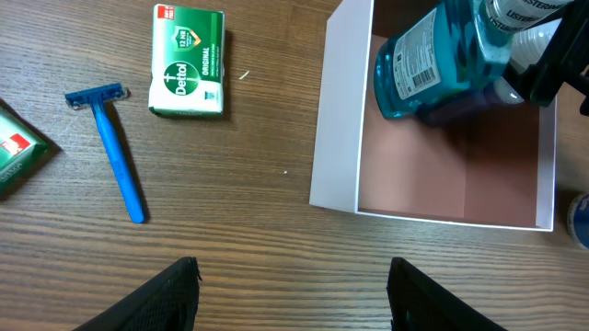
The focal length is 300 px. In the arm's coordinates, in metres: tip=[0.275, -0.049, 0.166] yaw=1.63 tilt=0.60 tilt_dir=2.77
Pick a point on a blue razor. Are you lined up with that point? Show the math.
Blue razor: pixel (93, 97)
Spot straight below the gripper: (238, 219)
Error right in the picture ≈ -0.116 m
Error up in the picture ≈ 0.097 m
Picture right, in the arm's axes = (cos(yaw), sin(yaw)) = (cos(1.63), sin(1.63)) = (-0.059, 0.998)
Picture up, in the arm's axes = (-sin(yaw), cos(yaw)) = (-0.998, -0.059)
Move = error right × picture right + error up × picture up = -0.116 × (-0.059, 0.998) + 0.097 × (-0.998, -0.059) = (-0.090, -0.121) m
Goal = tip + move = (0.275, -0.049) + (-0.090, -0.121) = (0.185, -0.170) m
Length of the move = √((-0.090)² + (-0.121)²) = 0.151 m
Lined up (within 0.02 m)? 0.151 ≥ 0.02, so no
